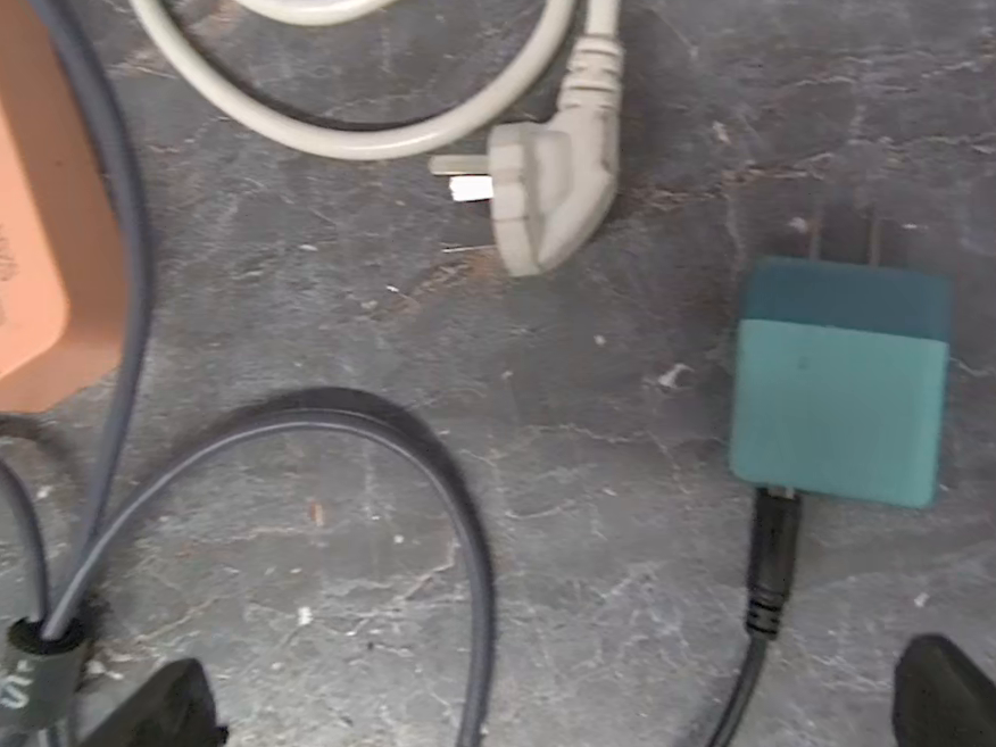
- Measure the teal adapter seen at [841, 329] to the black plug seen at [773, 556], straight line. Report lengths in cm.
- 5.3 centimetres
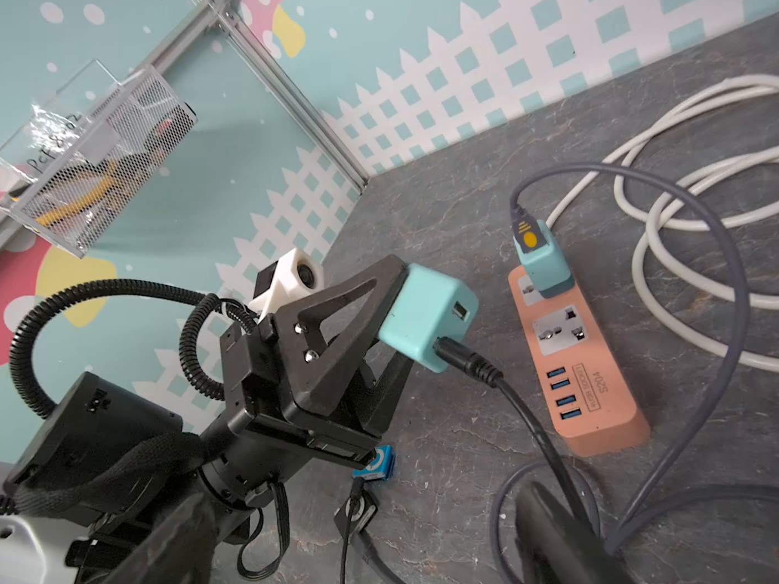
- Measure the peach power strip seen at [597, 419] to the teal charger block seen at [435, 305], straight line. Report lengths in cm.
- 14.9 centimetres
